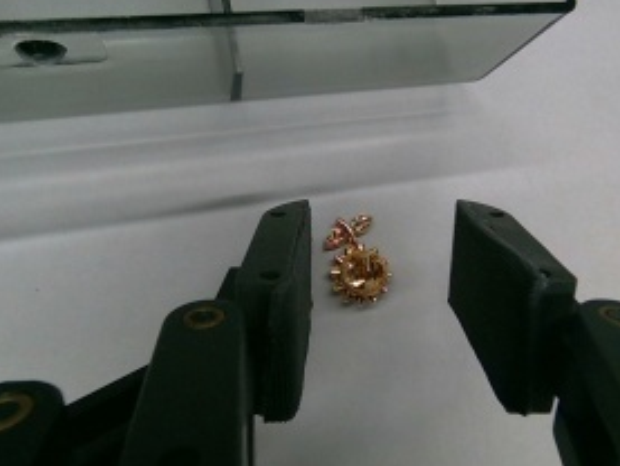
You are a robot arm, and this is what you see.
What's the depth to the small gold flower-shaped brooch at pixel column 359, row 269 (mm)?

About 119mm

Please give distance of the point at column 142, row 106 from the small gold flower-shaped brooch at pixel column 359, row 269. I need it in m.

About 0.061m

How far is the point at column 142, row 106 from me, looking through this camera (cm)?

About 10.4cm

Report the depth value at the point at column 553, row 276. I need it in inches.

About 2.8in

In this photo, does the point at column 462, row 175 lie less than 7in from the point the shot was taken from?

Yes

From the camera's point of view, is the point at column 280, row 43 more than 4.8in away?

No

